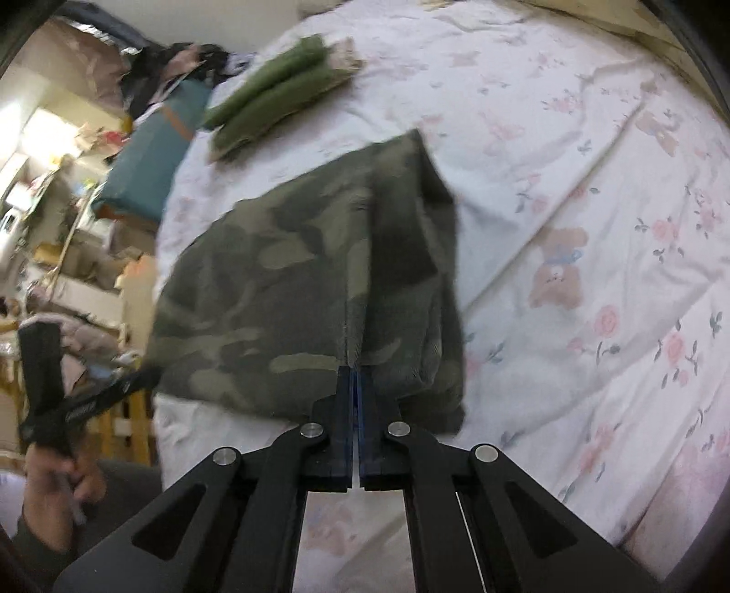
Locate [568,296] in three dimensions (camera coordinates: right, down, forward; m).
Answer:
(0.148, -0.006, 0.155)

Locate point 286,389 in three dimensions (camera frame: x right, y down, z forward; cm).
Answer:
(-4.5, 5.6, 17.6)

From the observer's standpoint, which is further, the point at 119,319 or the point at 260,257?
the point at 119,319

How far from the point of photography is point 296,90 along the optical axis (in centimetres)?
33.8

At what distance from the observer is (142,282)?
184.6 centimetres

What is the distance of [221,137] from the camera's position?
39.6cm

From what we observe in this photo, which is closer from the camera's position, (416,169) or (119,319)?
(416,169)

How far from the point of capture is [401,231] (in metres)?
0.161

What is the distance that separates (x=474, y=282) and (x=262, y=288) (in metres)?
0.160

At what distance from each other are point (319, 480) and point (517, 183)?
24.5 centimetres

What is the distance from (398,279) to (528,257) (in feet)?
0.345

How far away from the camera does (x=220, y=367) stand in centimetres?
21.1

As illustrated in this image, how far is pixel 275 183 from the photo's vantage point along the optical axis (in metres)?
0.372

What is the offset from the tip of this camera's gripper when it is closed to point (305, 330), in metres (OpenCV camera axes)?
(-0.032, -0.020, 0.050)

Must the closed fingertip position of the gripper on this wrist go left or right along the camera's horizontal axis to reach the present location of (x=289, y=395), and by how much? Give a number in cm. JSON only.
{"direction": "left", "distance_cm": 4.3}

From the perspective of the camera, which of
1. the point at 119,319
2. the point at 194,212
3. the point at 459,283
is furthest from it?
the point at 119,319

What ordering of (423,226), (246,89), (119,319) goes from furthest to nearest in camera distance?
(119,319) > (246,89) > (423,226)

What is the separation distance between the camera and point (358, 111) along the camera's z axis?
12.92 inches

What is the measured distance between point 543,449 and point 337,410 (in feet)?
0.503

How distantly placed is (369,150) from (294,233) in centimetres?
8.1

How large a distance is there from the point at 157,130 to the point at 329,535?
0.975m

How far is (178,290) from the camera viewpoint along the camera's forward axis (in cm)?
25.1

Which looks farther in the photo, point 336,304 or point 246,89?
point 246,89

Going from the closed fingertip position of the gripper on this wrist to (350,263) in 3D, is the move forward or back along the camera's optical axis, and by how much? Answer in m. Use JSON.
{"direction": "forward", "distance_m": 0.025}

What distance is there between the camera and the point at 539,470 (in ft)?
0.443

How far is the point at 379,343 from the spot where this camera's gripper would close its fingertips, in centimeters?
3.0

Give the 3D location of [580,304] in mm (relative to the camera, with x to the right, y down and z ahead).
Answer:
(155, 0, 148)
